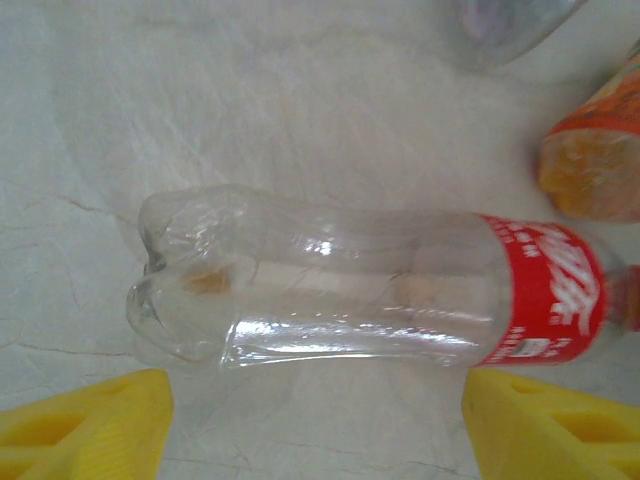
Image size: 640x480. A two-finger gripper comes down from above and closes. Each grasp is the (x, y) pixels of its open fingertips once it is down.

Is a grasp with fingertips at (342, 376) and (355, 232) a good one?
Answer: Yes

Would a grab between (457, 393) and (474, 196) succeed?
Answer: Yes

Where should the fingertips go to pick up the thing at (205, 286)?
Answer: [[372, 207], [375, 398]]

